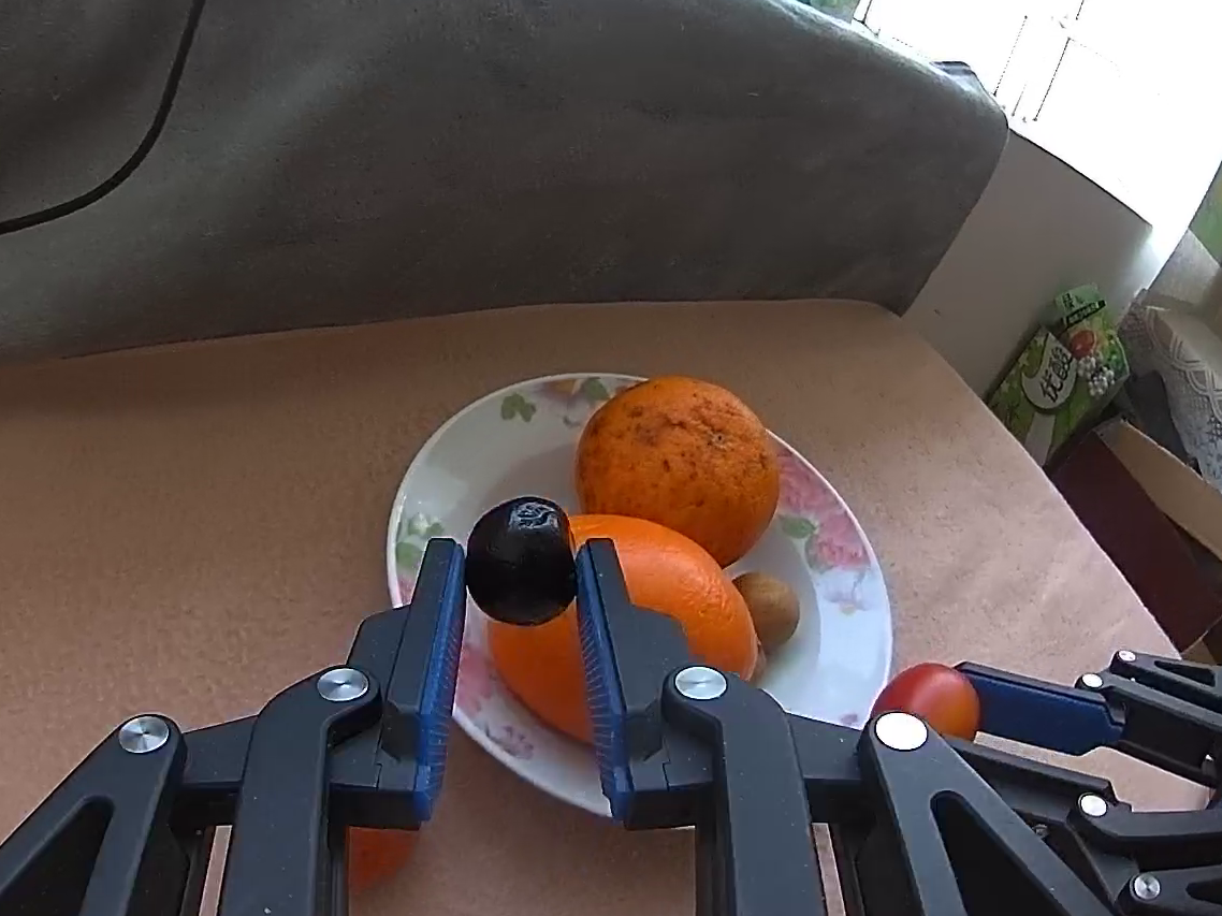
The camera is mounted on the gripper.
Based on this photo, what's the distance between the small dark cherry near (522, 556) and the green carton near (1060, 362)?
0.793 m.
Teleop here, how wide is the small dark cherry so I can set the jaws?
0.020 m.
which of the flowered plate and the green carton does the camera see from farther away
The green carton.
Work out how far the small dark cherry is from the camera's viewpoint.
0.115 m.
